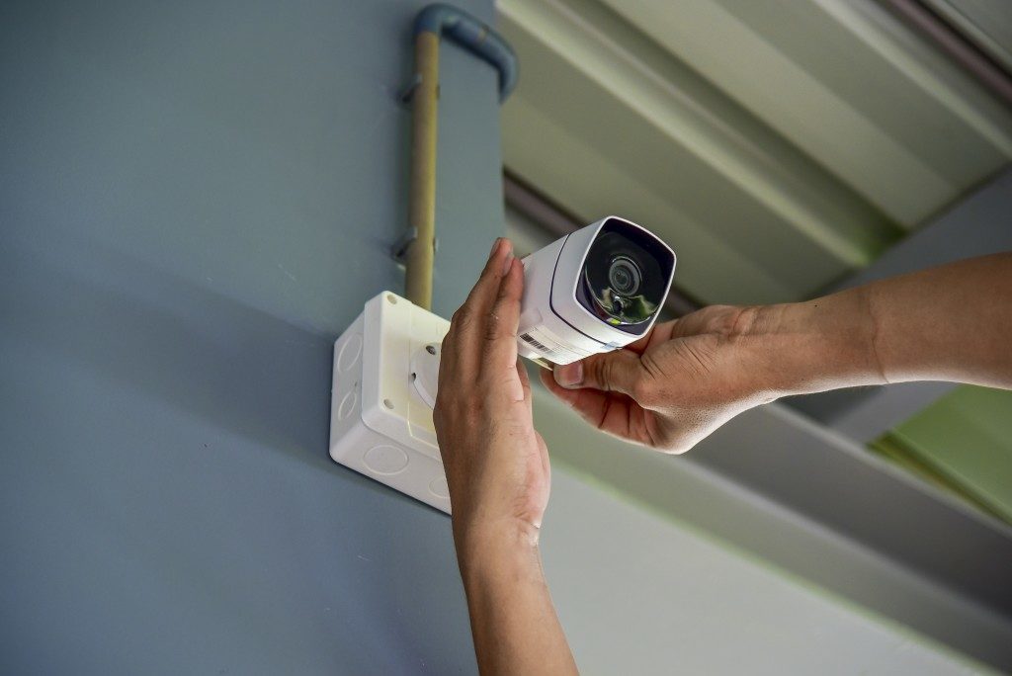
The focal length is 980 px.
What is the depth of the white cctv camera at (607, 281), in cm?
86.2
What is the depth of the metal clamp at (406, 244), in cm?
113.1
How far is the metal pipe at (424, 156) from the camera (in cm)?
127.8
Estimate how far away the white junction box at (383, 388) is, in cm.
93.2
